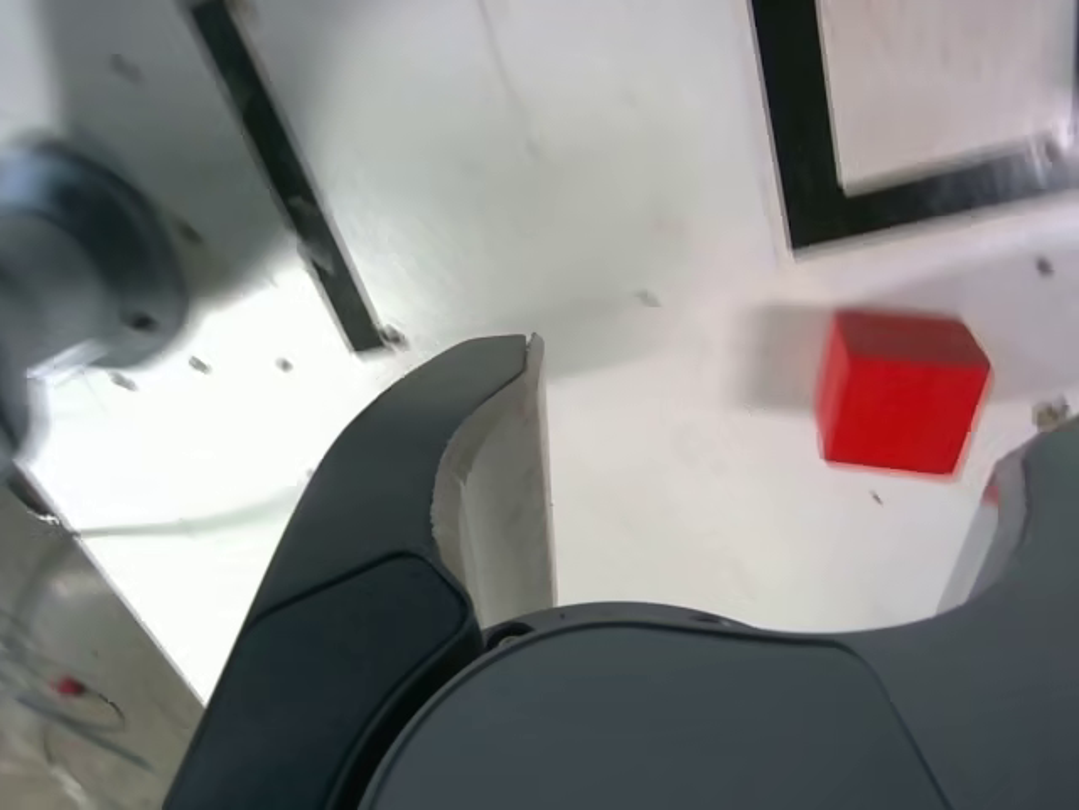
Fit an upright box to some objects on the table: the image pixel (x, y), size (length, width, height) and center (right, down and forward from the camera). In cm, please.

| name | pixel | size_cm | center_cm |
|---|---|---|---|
| red cube | [901, 392] | [4.1, 3.8, 4.2] | [11.5, -0.8, 21.7] |

